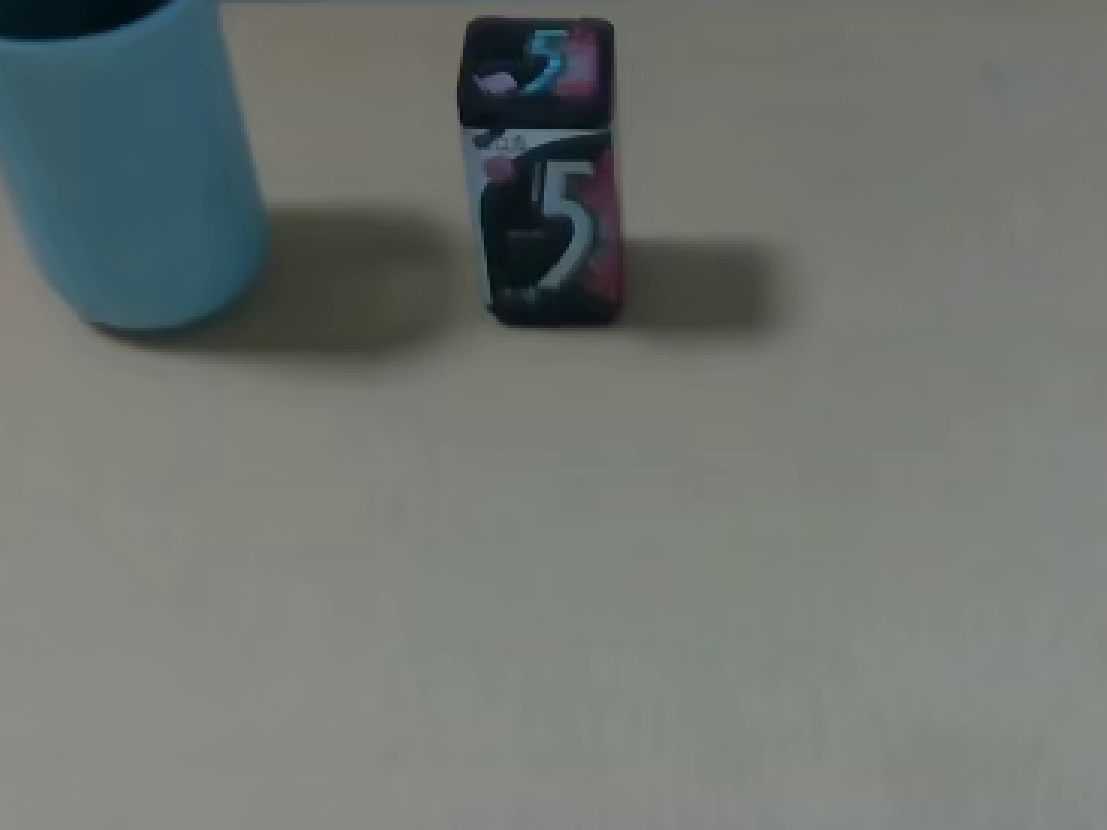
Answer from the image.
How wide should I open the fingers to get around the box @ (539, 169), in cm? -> 4.1 centimetres, roughly.
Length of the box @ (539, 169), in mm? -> It's about 88 millimetres long.
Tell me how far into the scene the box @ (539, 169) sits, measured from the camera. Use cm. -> Somewhere near 50.6 centimetres.
